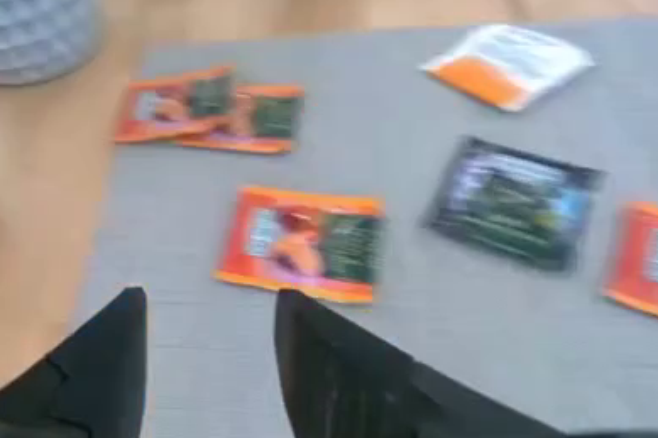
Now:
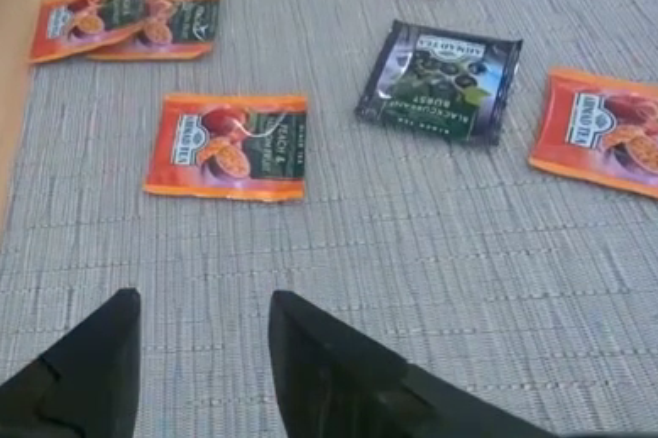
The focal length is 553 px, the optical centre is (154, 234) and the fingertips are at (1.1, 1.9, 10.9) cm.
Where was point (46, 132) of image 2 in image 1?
[127, 209]
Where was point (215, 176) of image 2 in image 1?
[287, 271]
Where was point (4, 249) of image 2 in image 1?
[77, 318]
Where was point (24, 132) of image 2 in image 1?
[107, 207]
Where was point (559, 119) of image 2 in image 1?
[636, 252]
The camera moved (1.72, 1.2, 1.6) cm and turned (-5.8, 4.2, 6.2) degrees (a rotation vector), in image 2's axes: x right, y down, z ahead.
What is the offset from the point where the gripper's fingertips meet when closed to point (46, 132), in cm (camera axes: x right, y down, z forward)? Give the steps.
Same point in image 1: (127, 209)
Lens distortion: small
Without the rotation = (127, 209) rotated by (5.8, -4.2, -6.2) degrees = (80, 158)
Parallax in x = 80 - 46 = 34 px
Pixels from centre = 80 - 154 = -74 px
Depth = (focal length · move right - pixels from centre · move ahead) / parallax = (553 · 1.72 - (-74) · 1.6) / 34 = (951.16 - (-118.4)) / 34 = 1069.56 / 34 = 31.5 cm
Right of the camera = (x - centre x) · depth / focal length = (46 - 154) · 31.5 / 553 = -6.2 cm
Down from the camera = (y - centre y) · depth / focal length = (132 - 234) · 31.5 / 553 = -5.8 cm
From the fingertips = (right, down, depth) - fingertips = (-6.2, -5.8, 31.5) - (1.1, 1.9, 10.9) = (-7.3, -7.7, 20.6) cm
Would closing now pinch that exact spot? no
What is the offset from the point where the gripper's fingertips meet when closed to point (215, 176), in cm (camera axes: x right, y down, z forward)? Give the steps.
Same point in image 1: (287, 271)
Lens distortion: small
Without the rotation = (287, 271) rotated by (5.8, -4.2, -6.2) degrees = (245, 203)
Parallax in x = 245 - 215 = 30 px
Pixels from centre = 245 - 154 = 91 px
Depth = (focal length · move right - pixels from centre · move ahead) / parallax = (553 · 1.72 - 91 · 1.6) / 30 = (951.16 - 145.6) / 30 = 805.56 / 30 = 26.9 cm
Right of the camera = (x - centre x) · depth / focal length = (215 - 154) · 26.9 / 553 = 3.0 cm
Down from the camera = (y - centre y) · depth / focal length = (176 - 234) · 26.9 / 553 = -2.8 cm
From the fingertips = (right, down, depth) - fingertips = (3.0, -2.8, 26.9) - (1.1, 1.9, 10.9) = (1.9, -4.7, 16.0) cm
Would closing now pinch that exact spot? no
